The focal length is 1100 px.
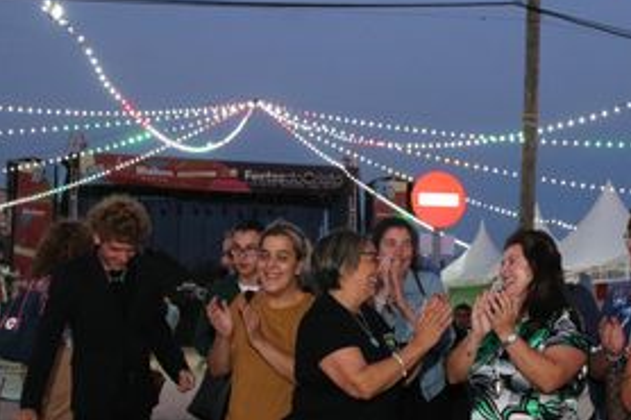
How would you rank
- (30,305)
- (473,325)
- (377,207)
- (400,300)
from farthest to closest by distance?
(377,207) → (30,305) → (400,300) → (473,325)

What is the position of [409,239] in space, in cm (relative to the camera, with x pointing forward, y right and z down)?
(445, 39, 12)

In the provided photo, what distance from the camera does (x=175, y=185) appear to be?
24.9 meters

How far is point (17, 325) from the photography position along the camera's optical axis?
21.2 ft

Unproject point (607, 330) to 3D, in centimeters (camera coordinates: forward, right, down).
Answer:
(380, 103, 43)

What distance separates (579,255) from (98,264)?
19.4 metres

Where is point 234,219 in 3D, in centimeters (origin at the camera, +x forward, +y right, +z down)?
(2546, -182, 22)

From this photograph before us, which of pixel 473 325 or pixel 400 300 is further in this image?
pixel 400 300

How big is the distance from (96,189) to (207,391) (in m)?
19.8

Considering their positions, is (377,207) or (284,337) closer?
(284,337)

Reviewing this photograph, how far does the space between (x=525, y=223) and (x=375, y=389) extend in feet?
38.9

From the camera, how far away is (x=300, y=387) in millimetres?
3471

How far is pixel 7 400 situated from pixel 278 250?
10548 mm

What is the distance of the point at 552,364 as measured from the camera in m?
3.33

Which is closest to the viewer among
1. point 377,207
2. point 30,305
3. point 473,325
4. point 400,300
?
point 473,325

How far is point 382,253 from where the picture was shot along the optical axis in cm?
428

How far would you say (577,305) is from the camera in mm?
3995

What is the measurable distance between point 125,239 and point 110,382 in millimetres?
621

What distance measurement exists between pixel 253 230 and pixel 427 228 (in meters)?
6.30

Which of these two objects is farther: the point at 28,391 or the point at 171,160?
the point at 171,160

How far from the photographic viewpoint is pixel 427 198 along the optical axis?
1218 centimetres

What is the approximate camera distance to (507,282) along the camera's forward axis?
3.48 m

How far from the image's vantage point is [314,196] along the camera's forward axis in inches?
997
